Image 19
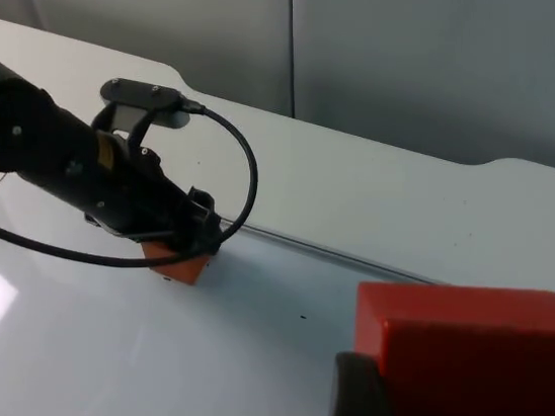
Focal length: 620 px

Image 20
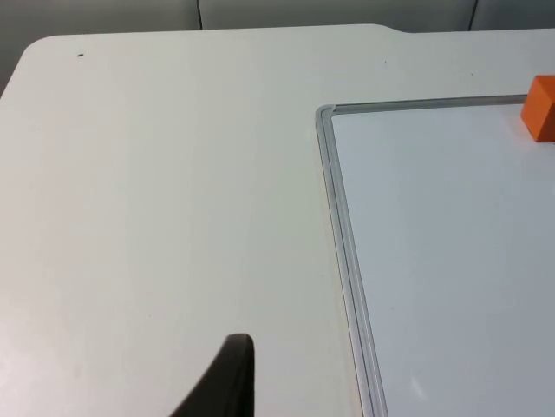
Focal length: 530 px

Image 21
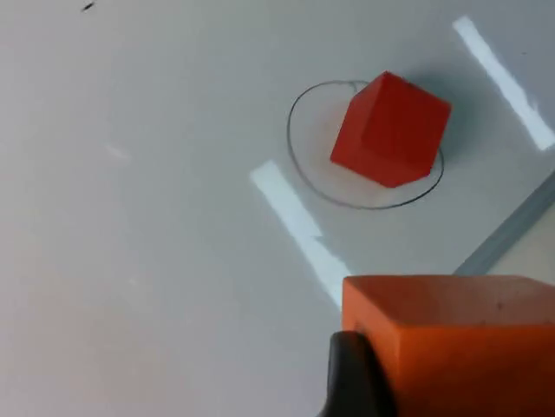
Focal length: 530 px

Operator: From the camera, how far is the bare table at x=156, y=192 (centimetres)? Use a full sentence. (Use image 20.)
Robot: The distance from the camera to the bare table at x=156, y=192 is 52.2 centimetres.
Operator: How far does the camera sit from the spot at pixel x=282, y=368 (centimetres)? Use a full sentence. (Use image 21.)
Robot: The spot at pixel x=282, y=368 sits 34.4 centimetres from the camera.
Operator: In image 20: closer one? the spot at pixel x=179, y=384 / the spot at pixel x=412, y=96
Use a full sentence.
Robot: Of the spot at pixel x=412, y=96 and the spot at pixel x=179, y=384, the one nearer the lens is the spot at pixel x=179, y=384.
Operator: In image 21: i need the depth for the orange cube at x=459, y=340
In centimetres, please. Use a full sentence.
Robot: The picture puts the orange cube at x=459, y=340 at a depth of 9.2 centimetres.
